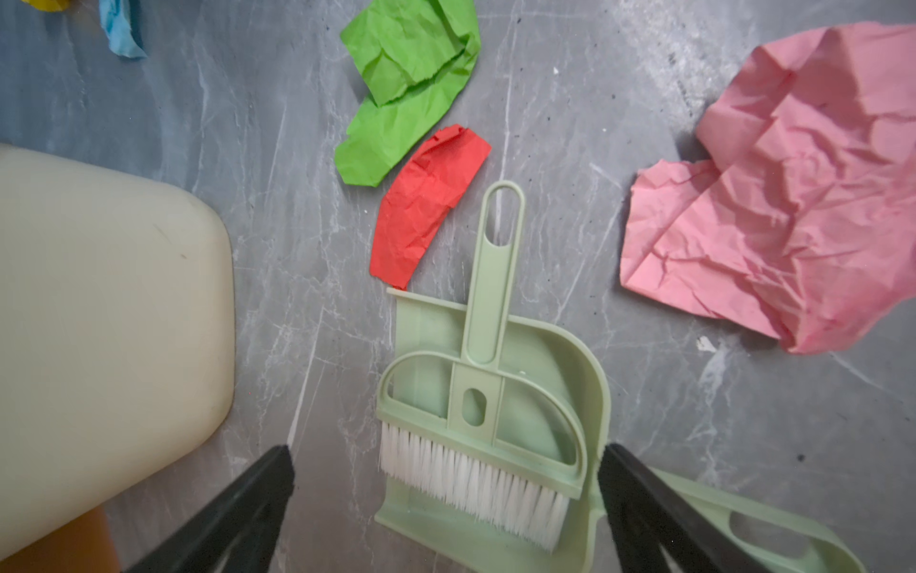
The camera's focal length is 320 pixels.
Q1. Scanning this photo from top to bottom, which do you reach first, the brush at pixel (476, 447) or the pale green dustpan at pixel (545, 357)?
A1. The pale green dustpan.

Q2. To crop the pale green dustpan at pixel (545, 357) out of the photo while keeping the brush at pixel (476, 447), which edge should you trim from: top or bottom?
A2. Top.

